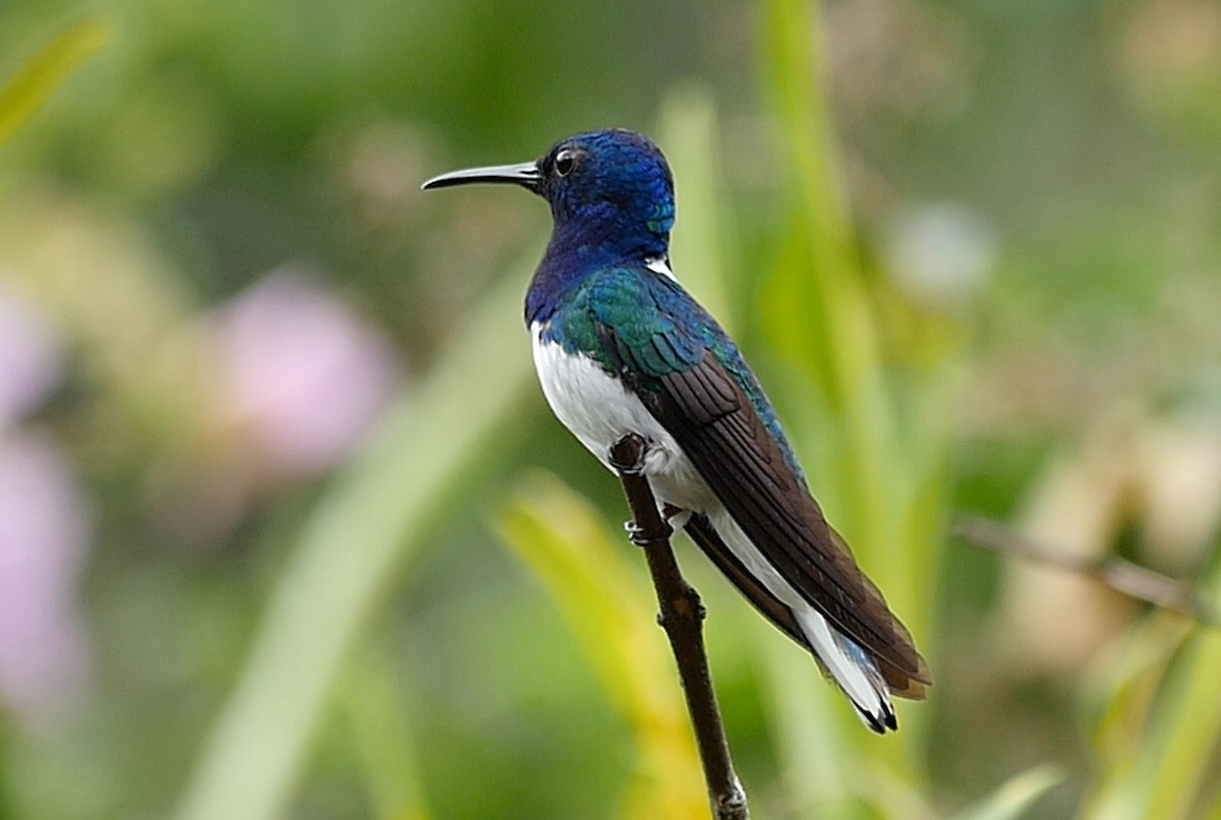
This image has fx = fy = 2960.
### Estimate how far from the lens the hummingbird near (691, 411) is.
I'd estimate 0.359 meters.

